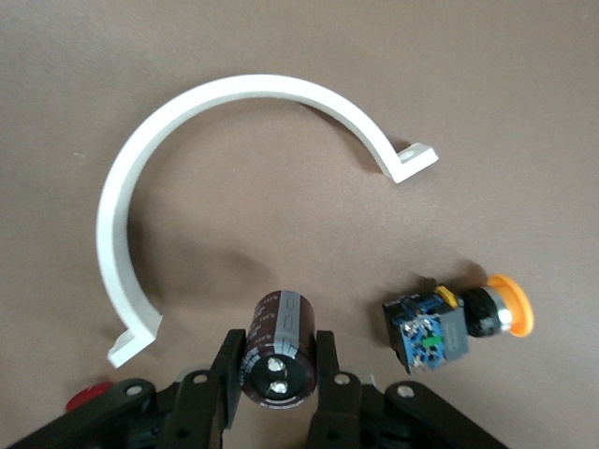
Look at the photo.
the spot at (428, 382) distance from lens ... 0.248m
orange-capped button position in the image ... (459, 323)
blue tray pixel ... Blue tray not found
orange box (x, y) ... Not in this picture
camera depth of the spot at (252, 273) ... 0.209m
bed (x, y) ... Not in the image
the capacitor camera depth ... 0.133m
